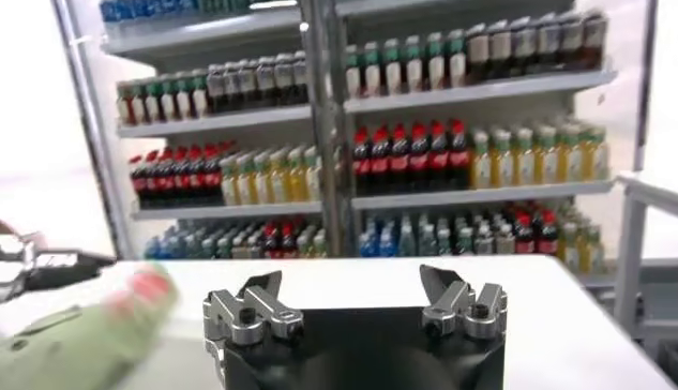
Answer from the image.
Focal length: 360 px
- Length of the straight line joining the point at x=570, y=301 and the point at x=582, y=84? Answer in inches.
- 38.2 inches.
- For this image, determine the depth of the point at x=182, y=96. Answer in inches.
- 56.2 inches.
- I want to know how far the point at x=617, y=274 is from the point at x=636, y=41. Answer in inches.
- 30.0 inches.
- Given the point at x=617, y=274 and the point at x=570, y=301, return the one farther from the camera.
- The point at x=617, y=274.
